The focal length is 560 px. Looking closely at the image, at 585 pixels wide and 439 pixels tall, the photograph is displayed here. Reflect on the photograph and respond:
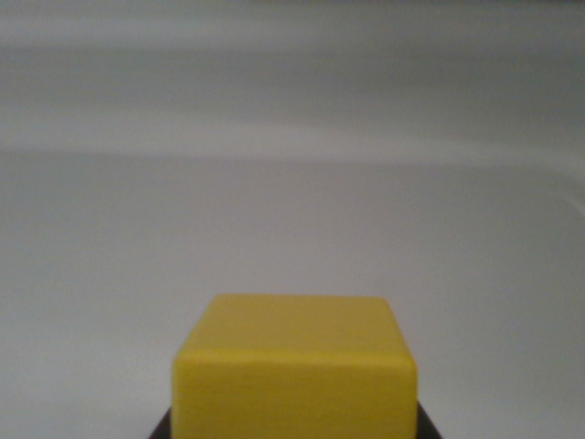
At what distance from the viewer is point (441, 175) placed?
0.948ft

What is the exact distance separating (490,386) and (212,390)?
24.7cm

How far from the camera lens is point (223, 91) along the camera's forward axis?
11.49 inches

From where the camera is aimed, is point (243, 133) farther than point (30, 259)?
No

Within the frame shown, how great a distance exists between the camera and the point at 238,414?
96mm

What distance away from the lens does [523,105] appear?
0.280 m

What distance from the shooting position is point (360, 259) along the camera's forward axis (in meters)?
0.300

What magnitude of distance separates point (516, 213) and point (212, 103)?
16.8 cm

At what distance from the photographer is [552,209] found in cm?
28.7

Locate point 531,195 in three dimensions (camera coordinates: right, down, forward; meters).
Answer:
(0.120, -0.015, 0.287)

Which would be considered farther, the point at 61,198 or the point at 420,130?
the point at 61,198

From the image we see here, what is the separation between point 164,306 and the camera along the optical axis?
31.4cm

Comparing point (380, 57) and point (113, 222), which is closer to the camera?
point (380, 57)

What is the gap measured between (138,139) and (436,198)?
0.528 feet

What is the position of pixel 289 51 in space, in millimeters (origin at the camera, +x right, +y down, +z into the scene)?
(-4, -89, 286)

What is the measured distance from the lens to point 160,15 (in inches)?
11.36

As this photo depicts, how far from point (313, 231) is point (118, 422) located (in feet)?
0.527

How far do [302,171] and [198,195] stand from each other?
0.189 ft

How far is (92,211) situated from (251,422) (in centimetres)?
24.0

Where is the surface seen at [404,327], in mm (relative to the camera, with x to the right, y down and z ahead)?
(59, 55, 304)

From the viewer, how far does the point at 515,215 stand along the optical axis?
0.949 feet
